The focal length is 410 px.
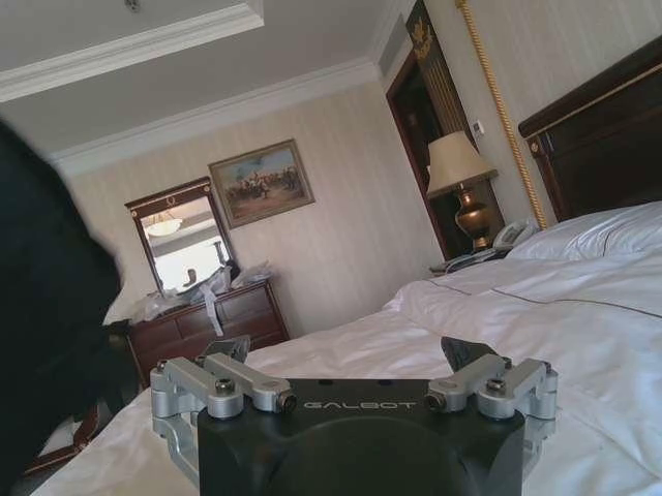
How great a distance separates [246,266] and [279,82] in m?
1.697

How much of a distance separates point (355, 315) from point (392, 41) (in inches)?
92.18

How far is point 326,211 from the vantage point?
146.08 inches

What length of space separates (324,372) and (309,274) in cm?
256.2

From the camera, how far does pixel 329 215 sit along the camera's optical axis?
371.2 centimetres

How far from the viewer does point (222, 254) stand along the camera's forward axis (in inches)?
139.95

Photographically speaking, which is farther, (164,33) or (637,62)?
(164,33)

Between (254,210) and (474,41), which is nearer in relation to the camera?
(474,41)

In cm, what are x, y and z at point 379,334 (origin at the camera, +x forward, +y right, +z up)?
(126.1, 16.3, -26.0)

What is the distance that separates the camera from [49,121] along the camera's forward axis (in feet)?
9.602

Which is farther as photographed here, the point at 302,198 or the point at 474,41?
the point at 302,198

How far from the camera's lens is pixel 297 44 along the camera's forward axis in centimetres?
314.0

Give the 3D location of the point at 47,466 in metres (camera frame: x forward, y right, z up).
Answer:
(2.686, -1.871, -1.448)

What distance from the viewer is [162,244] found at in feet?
11.491

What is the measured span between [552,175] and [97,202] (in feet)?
11.353

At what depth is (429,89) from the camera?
288.6 centimetres

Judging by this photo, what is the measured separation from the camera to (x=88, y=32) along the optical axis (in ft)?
7.829
